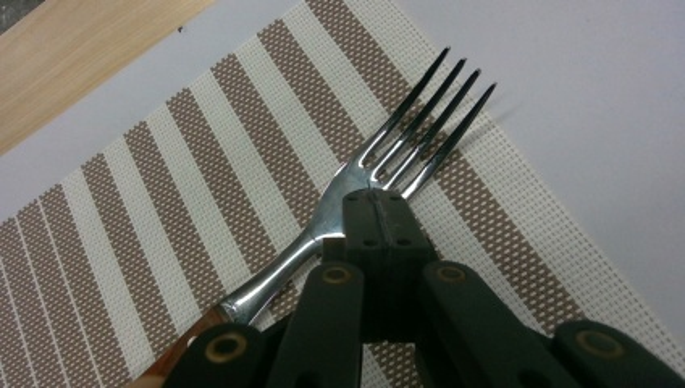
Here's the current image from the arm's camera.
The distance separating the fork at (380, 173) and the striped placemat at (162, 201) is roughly 8.5 cm.
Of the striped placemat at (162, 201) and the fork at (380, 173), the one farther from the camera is the striped placemat.
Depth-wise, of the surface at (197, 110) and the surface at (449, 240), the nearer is the surface at (449, 240).
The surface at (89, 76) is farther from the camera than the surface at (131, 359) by 6.0 cm.
